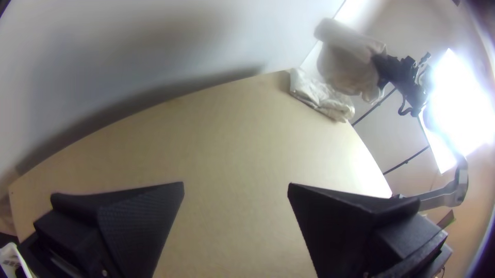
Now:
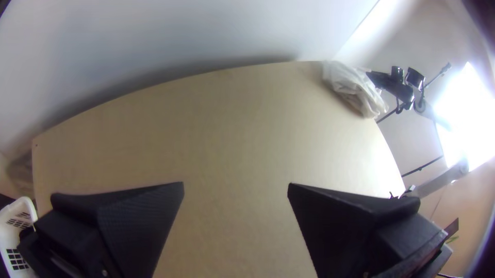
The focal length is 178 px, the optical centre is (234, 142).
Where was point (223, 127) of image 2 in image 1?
[174, 167]
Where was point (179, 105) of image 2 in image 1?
[128, 147]
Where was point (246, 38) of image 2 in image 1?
[201, 58]
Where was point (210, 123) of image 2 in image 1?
[161, 164]
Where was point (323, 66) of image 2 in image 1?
[289, 75]
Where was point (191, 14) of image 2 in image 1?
[133, 43]
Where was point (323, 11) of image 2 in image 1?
[286, 15]
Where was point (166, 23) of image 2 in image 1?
[109, 58]
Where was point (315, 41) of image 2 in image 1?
[280, 48]
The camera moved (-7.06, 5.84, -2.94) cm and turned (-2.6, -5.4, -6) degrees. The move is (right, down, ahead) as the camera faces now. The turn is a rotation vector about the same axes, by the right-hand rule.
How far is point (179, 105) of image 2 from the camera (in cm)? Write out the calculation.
Match in image 1: (128, 147)
Lens distortion: too large to triangulate
Depth by eye ≈ 39.4 cm
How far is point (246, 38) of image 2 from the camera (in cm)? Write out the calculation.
Match in image 1: (201, 58)
Lens distortion: too large to triangulate
Depth by eye ≈ 54.5 cm
